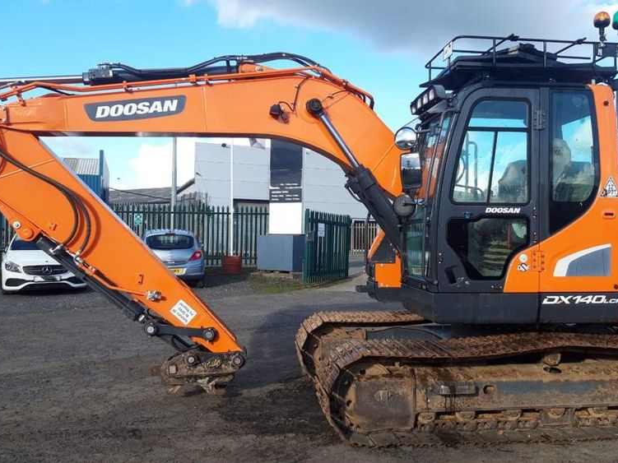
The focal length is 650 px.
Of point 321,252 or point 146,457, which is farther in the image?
point 321,252

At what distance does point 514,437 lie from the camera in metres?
5.17

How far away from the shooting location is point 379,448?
16.5 ft

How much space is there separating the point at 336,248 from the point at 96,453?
13339 mm

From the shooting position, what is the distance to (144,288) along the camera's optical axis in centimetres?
570

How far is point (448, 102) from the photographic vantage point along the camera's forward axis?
212 inches

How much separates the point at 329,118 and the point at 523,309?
2319 mm

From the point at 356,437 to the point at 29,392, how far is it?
365 cm

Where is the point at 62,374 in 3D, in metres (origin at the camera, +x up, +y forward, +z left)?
(-1.63, 7.52, 2.79)

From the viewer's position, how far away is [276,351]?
28.5 feet

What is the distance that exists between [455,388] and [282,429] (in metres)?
1.52

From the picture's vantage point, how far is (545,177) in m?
5.14

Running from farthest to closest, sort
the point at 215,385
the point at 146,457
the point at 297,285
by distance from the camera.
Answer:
the point at 297,285 > the point at 215,385 > the point at 146,457

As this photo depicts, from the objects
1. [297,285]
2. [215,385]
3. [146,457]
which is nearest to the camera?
[146,457]

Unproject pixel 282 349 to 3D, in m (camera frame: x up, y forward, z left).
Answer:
(-1.61, 8.85, 0.36)

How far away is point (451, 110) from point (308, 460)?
9.74ft

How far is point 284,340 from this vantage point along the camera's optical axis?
9431 millimetres

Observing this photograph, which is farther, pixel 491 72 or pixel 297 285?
pixel 297 285

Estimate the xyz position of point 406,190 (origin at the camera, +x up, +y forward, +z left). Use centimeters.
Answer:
(37, 571, -87)

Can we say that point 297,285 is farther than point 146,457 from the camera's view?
Yes

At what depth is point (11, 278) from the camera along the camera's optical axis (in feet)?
47.4

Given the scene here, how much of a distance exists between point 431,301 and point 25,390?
4.43m

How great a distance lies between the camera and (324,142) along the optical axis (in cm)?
569
